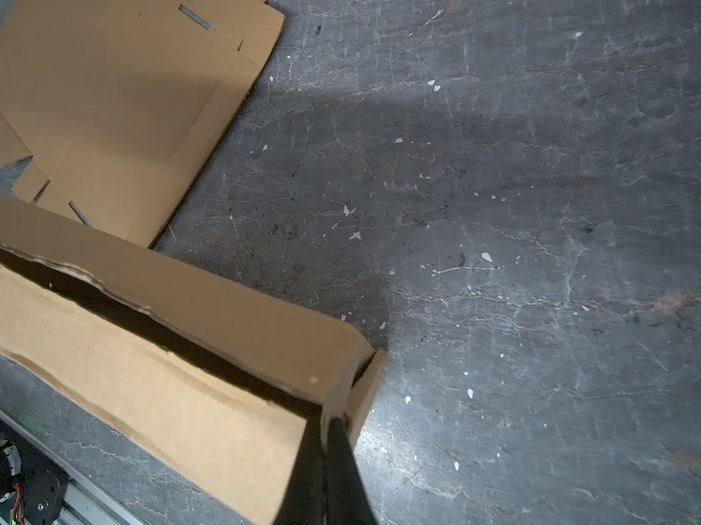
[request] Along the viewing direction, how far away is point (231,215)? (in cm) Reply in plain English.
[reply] Around 30.8 cm.
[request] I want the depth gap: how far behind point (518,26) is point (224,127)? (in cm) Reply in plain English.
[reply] Point (224,127) sits 5.1 cm further back.
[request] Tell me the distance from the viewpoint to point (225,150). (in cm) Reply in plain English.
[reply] Around 31.5 cm.
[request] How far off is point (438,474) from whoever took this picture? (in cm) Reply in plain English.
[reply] Around 25.0 cm.
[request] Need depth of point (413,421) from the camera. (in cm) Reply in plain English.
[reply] Estimated at 25.7 cm.
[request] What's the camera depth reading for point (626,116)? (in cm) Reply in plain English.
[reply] Somewhere near 23.9 cm.
